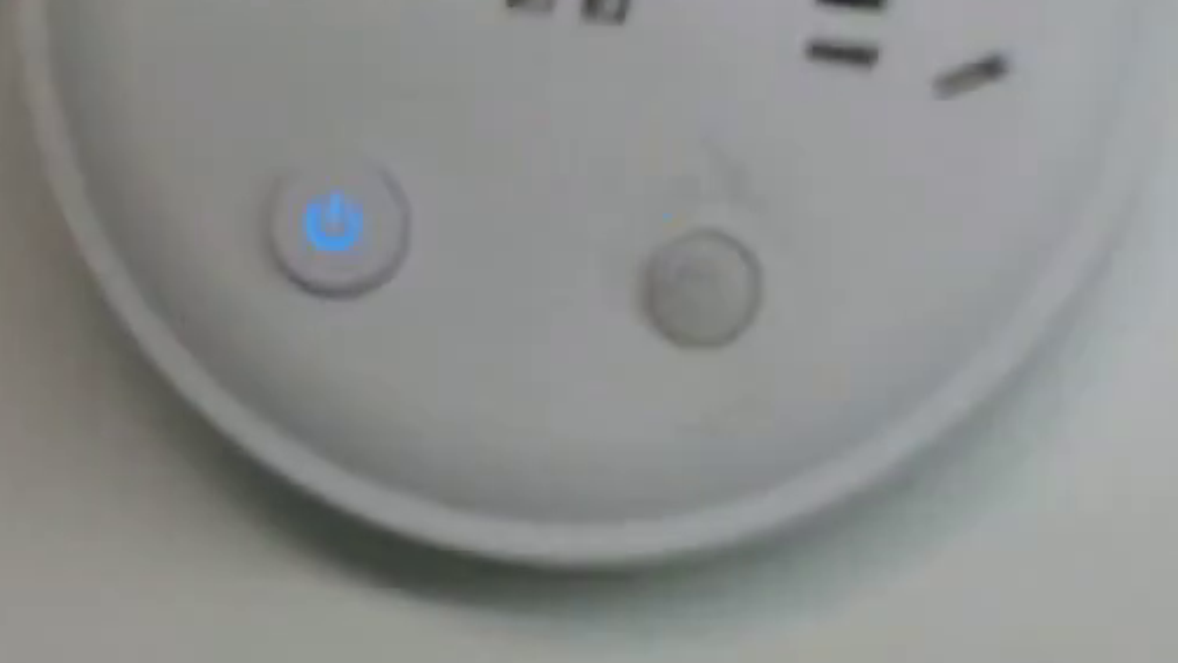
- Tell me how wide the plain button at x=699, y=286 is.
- Approx. 1.3 centimetres.
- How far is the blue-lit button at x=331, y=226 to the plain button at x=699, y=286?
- Approx. 4.2 centimetres.
